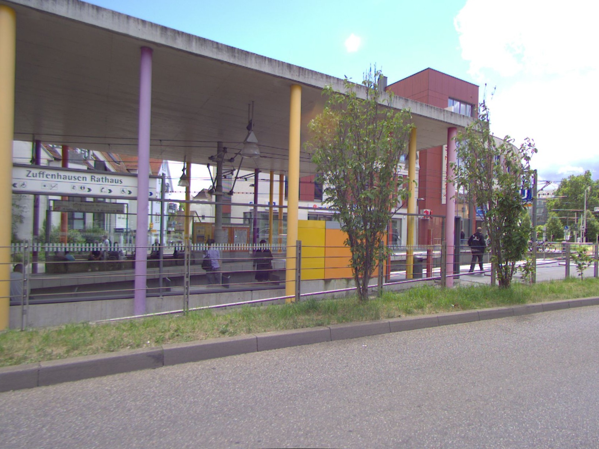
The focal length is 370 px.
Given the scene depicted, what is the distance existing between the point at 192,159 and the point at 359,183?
16073mm

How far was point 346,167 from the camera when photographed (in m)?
6.47

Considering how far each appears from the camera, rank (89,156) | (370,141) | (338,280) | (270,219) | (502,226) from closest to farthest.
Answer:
(370,141) < (502,226) < (338,280) < (270,219) < (89,156)

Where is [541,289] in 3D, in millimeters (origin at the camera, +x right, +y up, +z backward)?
(5482, -1407, -8292)

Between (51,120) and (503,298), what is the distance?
1586 centimetres

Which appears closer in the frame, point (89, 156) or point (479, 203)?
point (479, 203)

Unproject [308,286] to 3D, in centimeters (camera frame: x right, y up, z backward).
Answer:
(25, -160, -996)

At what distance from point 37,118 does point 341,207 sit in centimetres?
1341

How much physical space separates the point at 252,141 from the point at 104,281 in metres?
10.7

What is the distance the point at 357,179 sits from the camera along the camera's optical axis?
6133mm

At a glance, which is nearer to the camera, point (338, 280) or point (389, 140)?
point (389, 140)

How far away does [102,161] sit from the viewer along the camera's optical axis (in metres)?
35.7

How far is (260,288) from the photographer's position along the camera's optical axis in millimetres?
9271

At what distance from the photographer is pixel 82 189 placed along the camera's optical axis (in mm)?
7512

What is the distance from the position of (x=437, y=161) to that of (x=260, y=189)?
1831cm

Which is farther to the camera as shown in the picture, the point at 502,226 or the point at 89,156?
the point at 89,156

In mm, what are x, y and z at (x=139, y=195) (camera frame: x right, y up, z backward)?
(-3291, 579, -7597)

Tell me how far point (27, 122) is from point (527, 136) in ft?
55.5

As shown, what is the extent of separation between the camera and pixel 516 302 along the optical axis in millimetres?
6863

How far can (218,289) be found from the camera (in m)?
8.73

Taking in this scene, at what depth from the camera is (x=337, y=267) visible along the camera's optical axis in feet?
34.3

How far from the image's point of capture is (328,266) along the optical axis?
10264 mm

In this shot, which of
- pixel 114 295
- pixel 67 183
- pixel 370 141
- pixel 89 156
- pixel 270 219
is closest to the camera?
pixel 370 141
